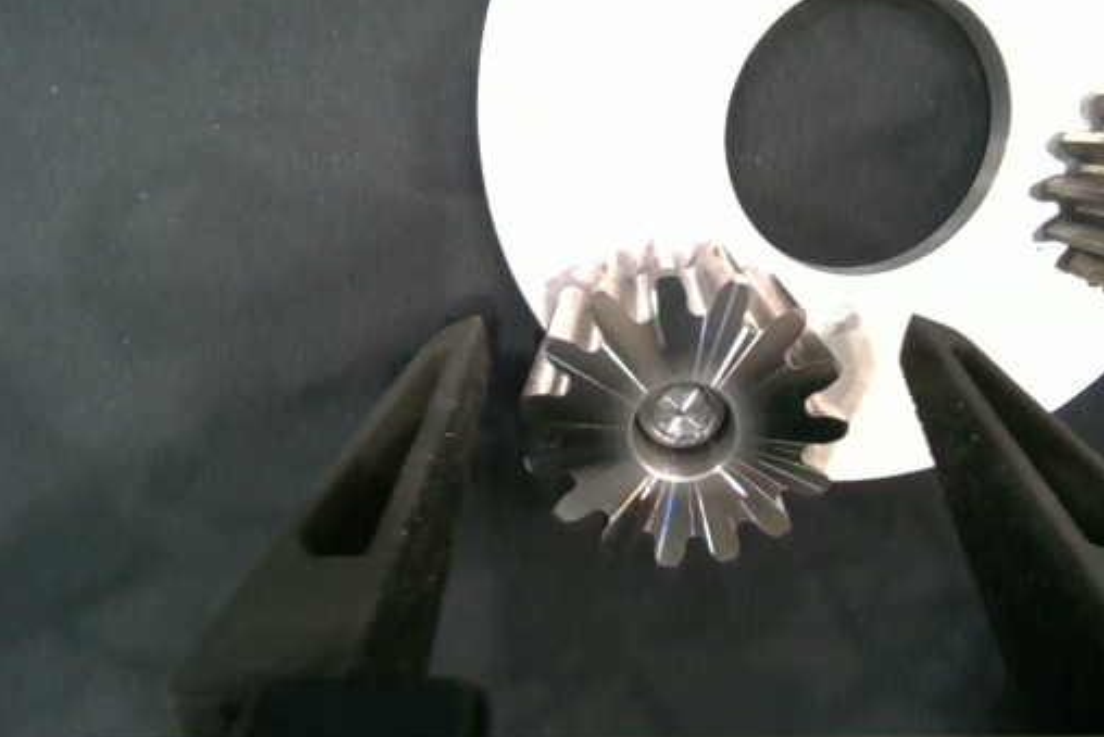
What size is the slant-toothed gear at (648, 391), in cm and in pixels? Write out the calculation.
Physical size ≈ 4.3 cm
Edge pixels: (539, 354), (805, 445)
Size in the image = √((805 - 539)² + (445 - 354)²) = 281 px
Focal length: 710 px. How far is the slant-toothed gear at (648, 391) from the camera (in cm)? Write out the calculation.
Distance = focal length · physical size / size in the image = 710 · 4.3 / 281 = 10.9 cm
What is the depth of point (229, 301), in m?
0.14
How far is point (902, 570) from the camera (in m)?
0.16
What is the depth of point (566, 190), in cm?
12.6
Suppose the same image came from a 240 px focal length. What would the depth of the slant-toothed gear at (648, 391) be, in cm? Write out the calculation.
Distance = focal length · physical size / size in the image = 240 · 4.3 / 281 = 3.7 cm
